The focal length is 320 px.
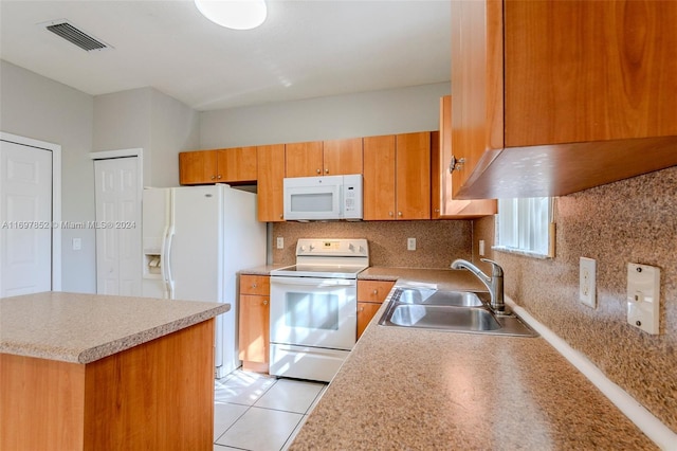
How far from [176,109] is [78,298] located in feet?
7.64

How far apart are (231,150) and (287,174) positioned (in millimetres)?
637

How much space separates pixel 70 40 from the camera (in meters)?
2.23

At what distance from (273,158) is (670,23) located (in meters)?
2.75

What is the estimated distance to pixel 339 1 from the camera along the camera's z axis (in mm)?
1841

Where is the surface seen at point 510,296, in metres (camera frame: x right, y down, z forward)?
(0.81, 0.34, 1.50)

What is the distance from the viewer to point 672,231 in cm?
49

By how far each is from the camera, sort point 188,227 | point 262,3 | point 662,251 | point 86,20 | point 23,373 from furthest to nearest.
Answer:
1. point 188,227
2. point 86,20
3. point 262,3
4. point 23,373
5. point 662,251

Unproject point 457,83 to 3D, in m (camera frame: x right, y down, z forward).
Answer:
(0.29, -0.35, 0.78)

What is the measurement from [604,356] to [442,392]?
361 millimetres

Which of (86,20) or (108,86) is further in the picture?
(108,86)

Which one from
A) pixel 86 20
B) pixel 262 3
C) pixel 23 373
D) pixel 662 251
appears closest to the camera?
pixel 662 251

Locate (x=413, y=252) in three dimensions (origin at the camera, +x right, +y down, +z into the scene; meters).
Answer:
(0.68, 0.24, 2.87)

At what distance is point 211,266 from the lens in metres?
2.57

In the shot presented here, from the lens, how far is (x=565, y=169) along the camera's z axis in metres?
0.54

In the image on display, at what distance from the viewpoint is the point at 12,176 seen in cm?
247

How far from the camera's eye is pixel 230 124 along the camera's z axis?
3.40 metres

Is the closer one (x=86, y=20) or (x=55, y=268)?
(x=86, y=20)

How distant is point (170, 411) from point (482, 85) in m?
1.33

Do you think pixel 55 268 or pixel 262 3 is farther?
pixel 55 268

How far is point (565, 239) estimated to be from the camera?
0.91 meters

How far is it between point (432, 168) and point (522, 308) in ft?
4.94

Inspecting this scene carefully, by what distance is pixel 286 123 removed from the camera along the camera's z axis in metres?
3.22
